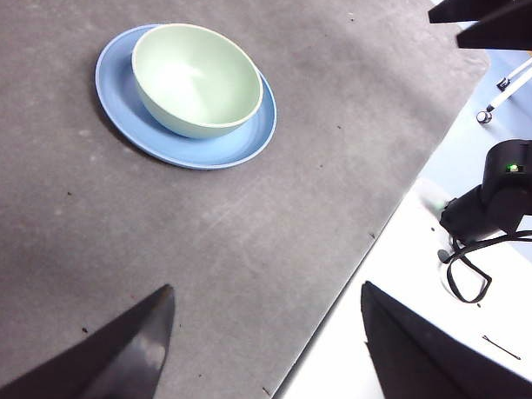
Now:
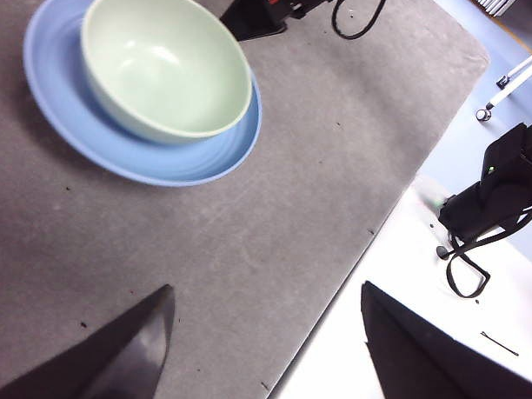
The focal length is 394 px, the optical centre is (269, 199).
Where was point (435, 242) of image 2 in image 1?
[437, 245]
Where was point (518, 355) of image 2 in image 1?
[520, 358]
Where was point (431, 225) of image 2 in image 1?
[432, 229]
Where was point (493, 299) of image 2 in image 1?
[495, 303]
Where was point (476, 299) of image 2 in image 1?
[478, 303]
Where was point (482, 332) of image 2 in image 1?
[483, 336]
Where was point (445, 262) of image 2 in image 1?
[446, 266]
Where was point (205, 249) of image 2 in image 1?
[206, 254]
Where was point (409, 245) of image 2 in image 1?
[411, 249]
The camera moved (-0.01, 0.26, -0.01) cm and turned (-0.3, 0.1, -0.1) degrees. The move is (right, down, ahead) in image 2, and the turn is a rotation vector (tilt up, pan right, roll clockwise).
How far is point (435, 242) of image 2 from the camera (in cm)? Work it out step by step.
Same point in image 1: (437, 245)
Lens distortion: small
With the camera's turn undone = (437, 245) rotated by (0.3, -0.1, 0.1) degrees = (436, 243)
Disparity in x = 436 - 435 = 1 px, too small to triangulate
Depth ≈ 51.3 cm
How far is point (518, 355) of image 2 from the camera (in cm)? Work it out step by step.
Same point in image 1: (520, 358)
Lens distortion: small
With the camera's turn undone = (520, 358) rotated by (0.3, -0.1, 0.1) degrees = (518, 356)
Disparity in y = 356 - 355 = 1 px, too small to triangulate
Depth ≈ 47.9 cm
